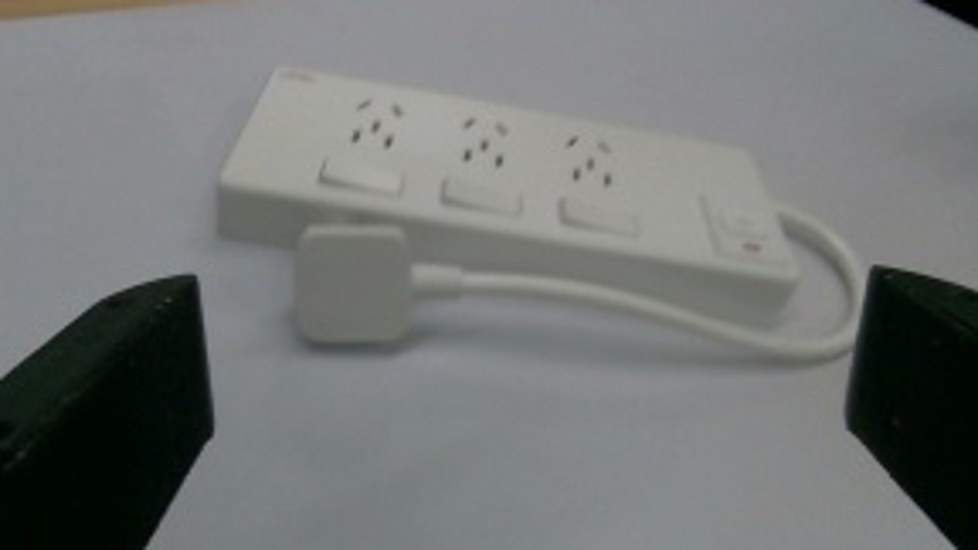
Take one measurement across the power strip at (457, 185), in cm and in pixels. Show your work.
Real span ≈ 20.8 cm
Edges: (236, 148), (785, 240)
Span in the image = √((785 - 236)² + (240 - 148)²) = 557 px
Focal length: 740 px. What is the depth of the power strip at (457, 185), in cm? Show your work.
Depth = focal length × real span / span in the image = 740 × 20.8 / 557 = 27.6 cm
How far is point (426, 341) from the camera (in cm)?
24.7
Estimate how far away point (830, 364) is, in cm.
27.0
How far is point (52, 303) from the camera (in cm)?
23.3
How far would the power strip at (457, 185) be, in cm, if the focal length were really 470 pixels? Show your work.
Depth = focal length × real span / span in the image = 470 × 20.8 / 557 = 17.6 cm
